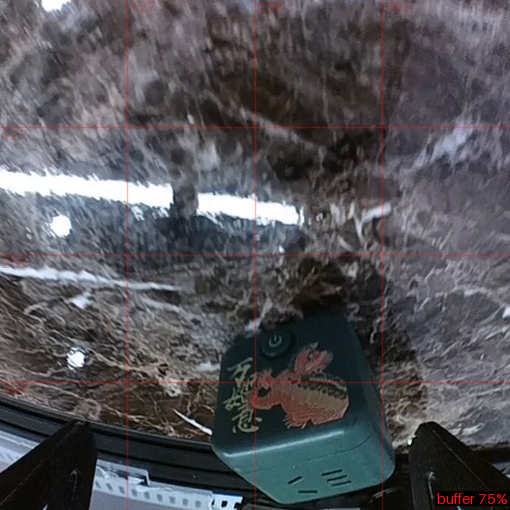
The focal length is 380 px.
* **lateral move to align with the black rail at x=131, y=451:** 8.4 centimetres to the left
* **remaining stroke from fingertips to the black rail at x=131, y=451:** 8.5 centimetres
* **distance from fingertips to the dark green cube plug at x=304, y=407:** 2.8 centimetres
